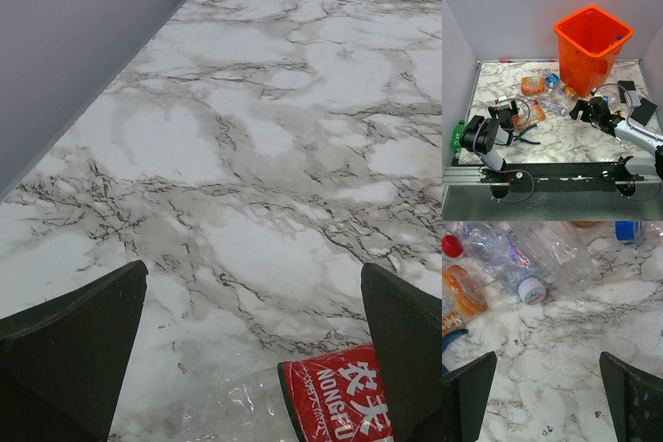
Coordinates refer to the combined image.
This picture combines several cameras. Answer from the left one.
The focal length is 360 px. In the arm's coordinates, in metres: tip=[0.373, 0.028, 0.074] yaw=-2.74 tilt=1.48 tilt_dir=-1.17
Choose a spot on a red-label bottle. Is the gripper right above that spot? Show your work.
Red-label bottle: pixel (335, 405)
Spot straight below the gripper: (261, 322)
Error right in the image ≈ 0.030 m
Error up in the image ≈ -0.050 m
Image right, in the arm's axes = (cos(yaw), sin(yaw)) = (cos(-2.74), sin(-2.74)) = (-0.920, -0.391)
Image up, in the arm's axes = (-sin(yaw), cos(yaw)) = (0.391, -0.920)
Move = error right × image right + error up × image up = 0.030 × (-0.920, -0.391) + (-0.050) × (0.391, -0.920) = (-0.047, 0.034) m
New position = tip + move = (0.373, 0.028) + (-0.047, 0.034) = (0.326, 0.062) m
Length of the move = √((-0.047)² + 0.034²) = 0.058 m
Lined up (within 0.02 m)? 0.058 ≥ 0.02, so no
